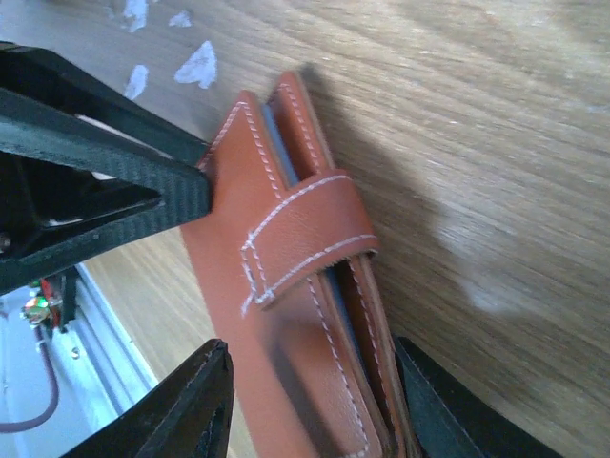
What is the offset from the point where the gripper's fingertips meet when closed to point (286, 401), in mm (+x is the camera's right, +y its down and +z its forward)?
(-6, 14, 6)

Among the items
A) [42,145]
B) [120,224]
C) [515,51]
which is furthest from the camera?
[120,224]

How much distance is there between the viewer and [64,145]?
102mm

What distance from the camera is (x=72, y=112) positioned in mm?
134

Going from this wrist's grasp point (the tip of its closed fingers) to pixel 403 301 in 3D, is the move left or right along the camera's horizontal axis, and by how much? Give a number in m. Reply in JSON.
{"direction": "right", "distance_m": 0.025}

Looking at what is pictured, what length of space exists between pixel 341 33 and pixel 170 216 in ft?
0.254

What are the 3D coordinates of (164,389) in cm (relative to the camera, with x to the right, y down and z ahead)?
(-2.6, 2.9, 6.7)

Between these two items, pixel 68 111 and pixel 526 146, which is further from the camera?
pixel 68 111

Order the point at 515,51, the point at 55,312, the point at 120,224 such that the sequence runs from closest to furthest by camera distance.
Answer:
the point at 515,51 → the point at 120,224 → the point at 55,312

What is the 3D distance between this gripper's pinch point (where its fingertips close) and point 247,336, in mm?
27

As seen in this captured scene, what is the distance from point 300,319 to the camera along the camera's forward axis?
0.092m

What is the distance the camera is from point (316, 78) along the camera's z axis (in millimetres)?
111

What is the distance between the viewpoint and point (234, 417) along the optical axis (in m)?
0.159

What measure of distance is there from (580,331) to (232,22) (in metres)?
0.142

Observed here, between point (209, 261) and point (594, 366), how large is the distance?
4.36 inches

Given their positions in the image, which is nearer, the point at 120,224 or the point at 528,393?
the point at 528,393

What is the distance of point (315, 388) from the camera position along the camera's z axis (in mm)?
90

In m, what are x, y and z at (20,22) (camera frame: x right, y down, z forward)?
(-0.292, -0.212, 0.378)

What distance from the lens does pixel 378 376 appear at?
0.081 metres

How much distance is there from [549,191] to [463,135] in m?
0.021

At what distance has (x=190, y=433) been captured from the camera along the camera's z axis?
0.070 meters

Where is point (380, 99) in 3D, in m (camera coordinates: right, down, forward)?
(0.019, -0.034, 0.097)

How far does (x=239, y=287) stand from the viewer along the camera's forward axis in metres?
0.115

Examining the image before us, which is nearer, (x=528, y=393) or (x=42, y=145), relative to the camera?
(x=528, y=393)

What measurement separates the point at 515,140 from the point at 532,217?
0.016 meters

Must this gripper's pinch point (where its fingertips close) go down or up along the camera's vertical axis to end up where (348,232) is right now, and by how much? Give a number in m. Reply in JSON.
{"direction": "up", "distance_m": 0.032}
